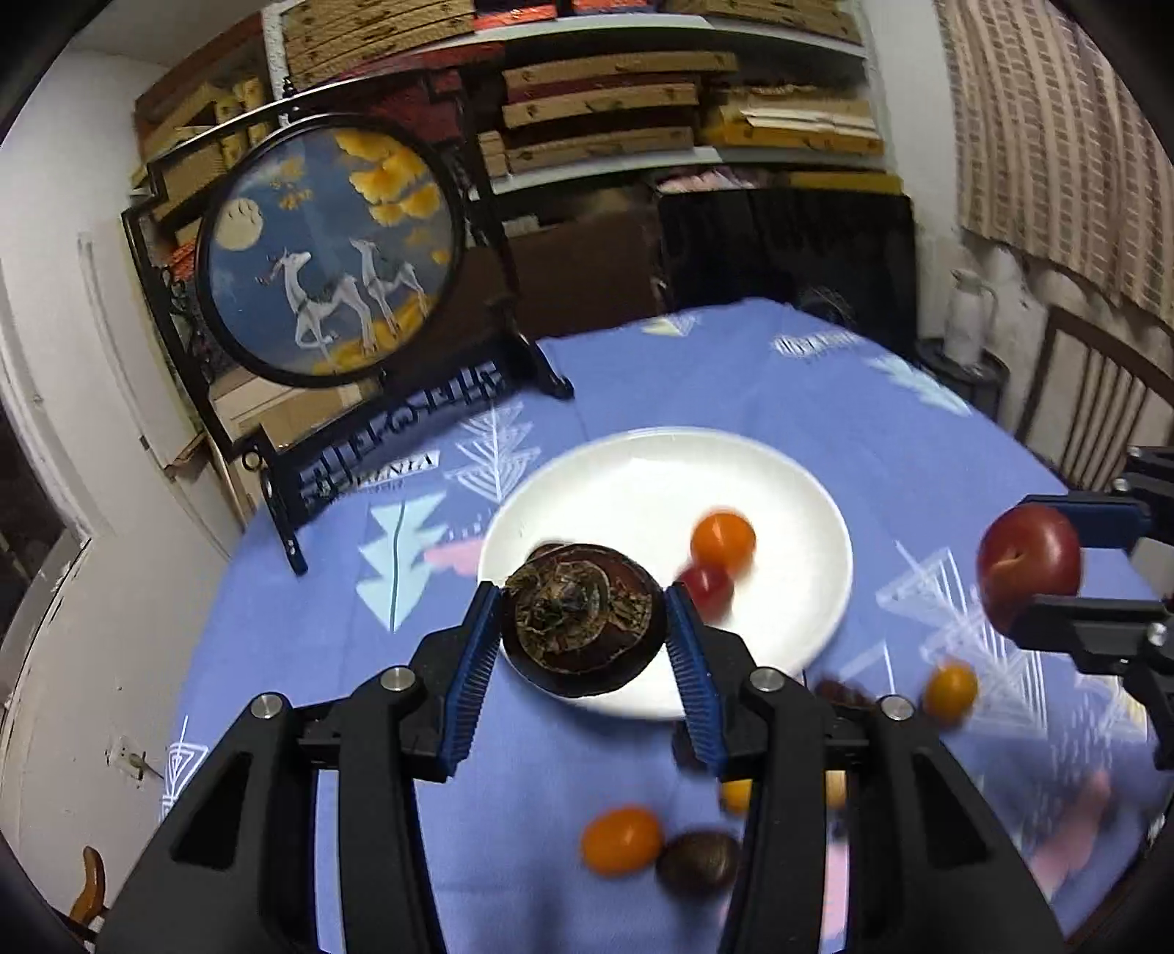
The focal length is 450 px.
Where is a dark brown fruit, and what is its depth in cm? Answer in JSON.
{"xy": [585, 627], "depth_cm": 10.2}
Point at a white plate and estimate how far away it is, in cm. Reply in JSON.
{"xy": [633, 494], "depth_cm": 37.9}
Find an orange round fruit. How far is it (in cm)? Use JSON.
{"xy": [621, 842], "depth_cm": 15.7}
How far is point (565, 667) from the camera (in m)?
0.101
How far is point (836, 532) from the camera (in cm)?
27.4
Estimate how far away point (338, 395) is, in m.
1.151
